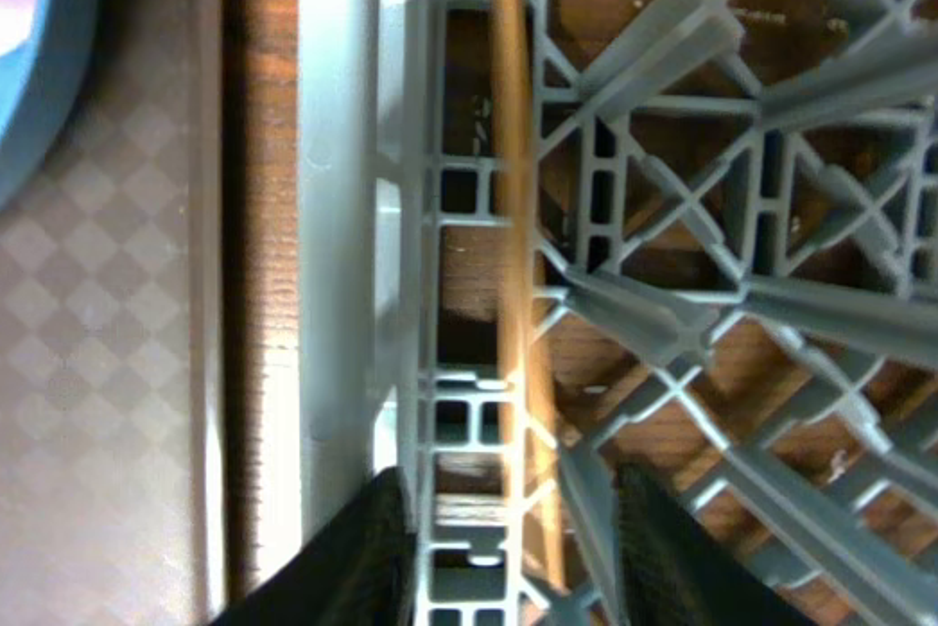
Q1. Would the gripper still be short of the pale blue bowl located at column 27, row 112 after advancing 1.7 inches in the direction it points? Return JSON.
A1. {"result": true}

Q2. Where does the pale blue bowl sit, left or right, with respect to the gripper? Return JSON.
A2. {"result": "left"}

